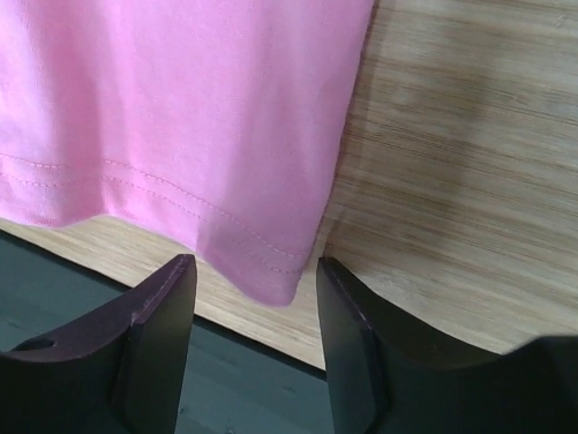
[request] camera to the surface at [492, 157] distance pls
[reply] Roughly 4.5 in.
[request] Say how far the surface at [360, 112] is from the surface at [423, 59].
[reply] About 0.8 in apart.
[request] Of the surface at [421, 95] and the surface at [427, 360], which lies nearer to the camera?
[reply] It's the surface at [427, 360].
